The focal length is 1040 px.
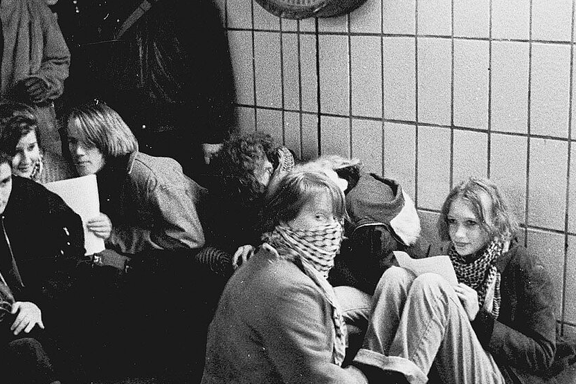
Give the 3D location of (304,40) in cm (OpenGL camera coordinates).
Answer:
(9, 79, -539)

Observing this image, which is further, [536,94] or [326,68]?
[326,68]

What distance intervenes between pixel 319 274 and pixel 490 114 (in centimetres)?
145

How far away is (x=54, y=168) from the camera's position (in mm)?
5386

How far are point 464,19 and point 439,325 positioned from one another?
1.41m

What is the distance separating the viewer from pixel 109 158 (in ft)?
16.8

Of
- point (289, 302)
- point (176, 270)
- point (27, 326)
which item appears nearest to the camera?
point (289, 302)

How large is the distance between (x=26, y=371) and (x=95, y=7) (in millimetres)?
2547

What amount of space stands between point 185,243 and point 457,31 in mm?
1659

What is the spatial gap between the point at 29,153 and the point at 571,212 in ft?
8.02

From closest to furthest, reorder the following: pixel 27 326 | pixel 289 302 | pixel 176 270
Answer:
pixel 289 302, pixel 27 326, pixel 176 270

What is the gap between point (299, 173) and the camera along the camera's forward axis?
360 cm

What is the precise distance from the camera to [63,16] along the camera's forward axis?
621cm

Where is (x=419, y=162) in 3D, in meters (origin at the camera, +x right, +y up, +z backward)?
(0.64, 0.14, -5.01)

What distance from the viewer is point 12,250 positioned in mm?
4571

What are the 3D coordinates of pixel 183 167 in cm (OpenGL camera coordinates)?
(-58, 13, -580)

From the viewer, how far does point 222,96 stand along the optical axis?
5769mm

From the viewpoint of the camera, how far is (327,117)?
5406 mm

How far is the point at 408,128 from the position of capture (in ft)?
16.5

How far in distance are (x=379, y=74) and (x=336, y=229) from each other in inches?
64.1

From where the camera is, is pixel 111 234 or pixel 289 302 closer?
pixel 289 302

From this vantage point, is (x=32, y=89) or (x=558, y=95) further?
(x=32, y=89)

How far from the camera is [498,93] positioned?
461 centimetres
